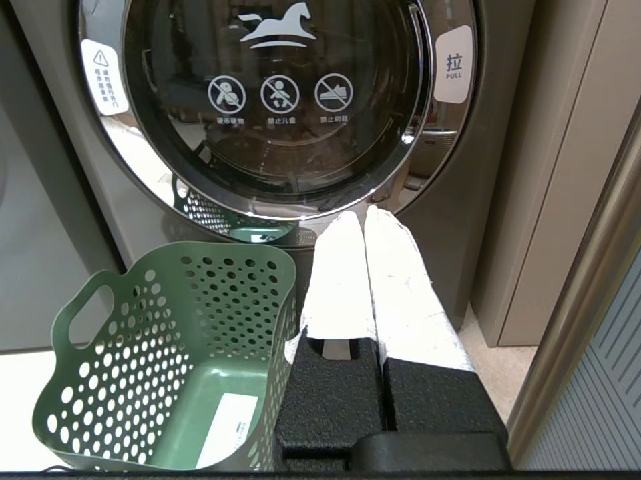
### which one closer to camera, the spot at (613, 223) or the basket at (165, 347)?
the spot at (613, 223)

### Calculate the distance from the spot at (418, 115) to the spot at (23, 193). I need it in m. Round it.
0.65 m

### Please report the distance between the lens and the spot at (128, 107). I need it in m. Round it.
0.61 m

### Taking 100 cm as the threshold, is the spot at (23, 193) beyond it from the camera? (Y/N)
N

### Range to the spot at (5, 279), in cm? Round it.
84 cm

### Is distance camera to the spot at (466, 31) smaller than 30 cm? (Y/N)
N

